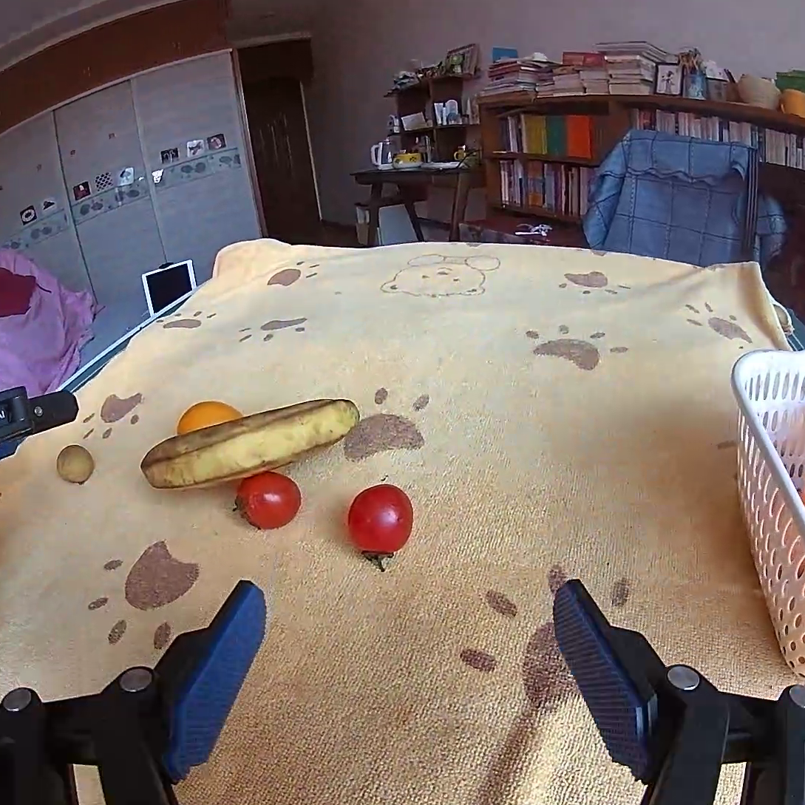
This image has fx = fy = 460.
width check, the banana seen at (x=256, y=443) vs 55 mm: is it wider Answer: no
